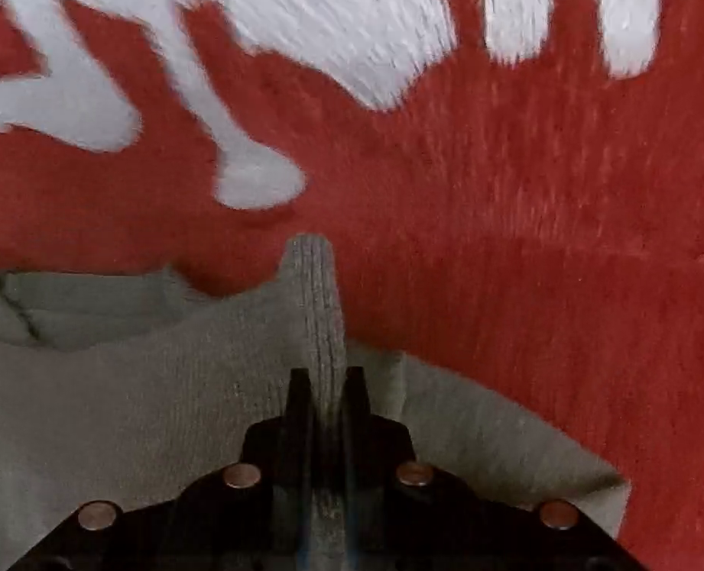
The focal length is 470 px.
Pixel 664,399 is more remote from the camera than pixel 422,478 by 7.6 centimeters.
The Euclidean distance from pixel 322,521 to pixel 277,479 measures 3.4 centimeters.
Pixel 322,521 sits 10.5 centimeters from the camera.
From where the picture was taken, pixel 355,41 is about 10.1 centimeters away.
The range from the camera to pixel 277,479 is 8.1 centimeters.
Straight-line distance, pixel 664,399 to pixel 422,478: 13.8 centimeters.
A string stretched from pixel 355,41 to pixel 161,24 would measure 4.8 centimeters.
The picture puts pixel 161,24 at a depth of 9.6 centimeters.
